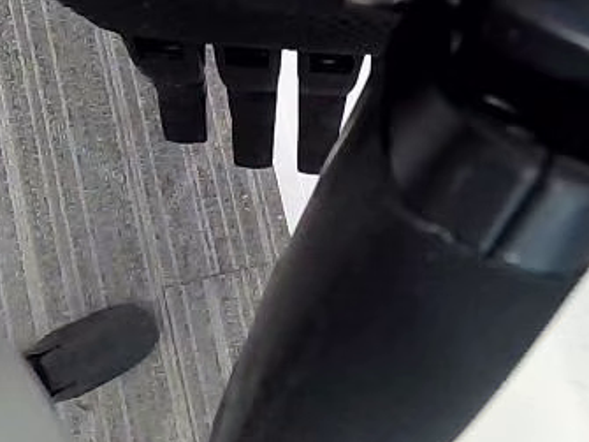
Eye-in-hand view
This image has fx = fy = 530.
The surface at (155, 210) appears at a camera distance of 64cm.
The surface at (58, 169) appears at a camera distance of 61cm.
The distance from the camera to the surface at (34, 317) is 59cm.
